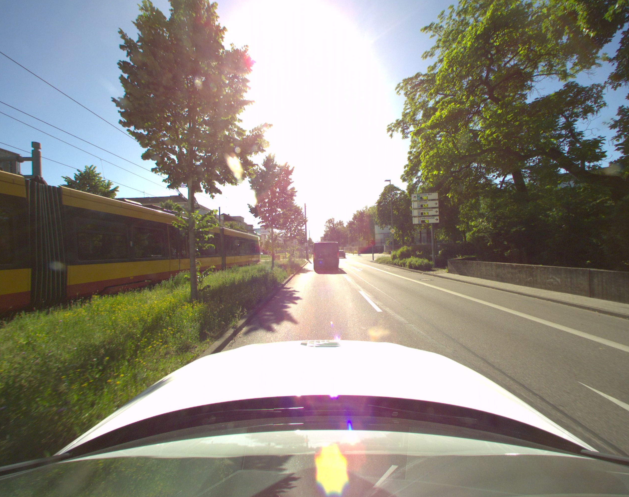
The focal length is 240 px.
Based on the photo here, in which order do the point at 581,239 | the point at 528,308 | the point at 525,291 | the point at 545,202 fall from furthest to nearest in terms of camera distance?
the point at 545,202 > the point at 581,239 > the point at 525,291 > the point at 528,308

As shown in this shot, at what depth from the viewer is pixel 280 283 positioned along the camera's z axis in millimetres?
10292

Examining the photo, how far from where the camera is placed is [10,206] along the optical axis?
537 centimetres

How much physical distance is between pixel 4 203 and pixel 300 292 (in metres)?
7.54

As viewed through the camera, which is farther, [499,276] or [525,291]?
[499,276]

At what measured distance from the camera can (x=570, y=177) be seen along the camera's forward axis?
11757mm

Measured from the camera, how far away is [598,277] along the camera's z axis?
636 centimetres

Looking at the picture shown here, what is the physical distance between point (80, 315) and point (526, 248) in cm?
1494

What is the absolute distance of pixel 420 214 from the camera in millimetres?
17380

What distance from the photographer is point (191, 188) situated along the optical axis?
6.54 metres

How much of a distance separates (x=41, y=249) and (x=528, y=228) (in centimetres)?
1663

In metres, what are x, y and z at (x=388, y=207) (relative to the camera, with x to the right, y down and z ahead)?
(8.42, -4.59, 27.50)

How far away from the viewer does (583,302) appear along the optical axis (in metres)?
6.08

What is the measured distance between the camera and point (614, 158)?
677 cm

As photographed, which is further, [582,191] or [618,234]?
[582,191]

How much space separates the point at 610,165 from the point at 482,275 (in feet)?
18.0

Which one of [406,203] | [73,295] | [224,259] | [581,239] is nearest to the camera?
[73,295]

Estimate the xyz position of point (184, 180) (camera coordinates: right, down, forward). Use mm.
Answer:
(-2921, -1507, 5442)

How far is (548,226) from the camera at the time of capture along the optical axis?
10125mm

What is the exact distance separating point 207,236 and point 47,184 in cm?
407

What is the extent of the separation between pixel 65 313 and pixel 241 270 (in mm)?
9459

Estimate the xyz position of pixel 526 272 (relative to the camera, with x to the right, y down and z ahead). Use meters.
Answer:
(7.62, 0.84, 8.60)

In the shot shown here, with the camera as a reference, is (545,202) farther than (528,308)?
Yes
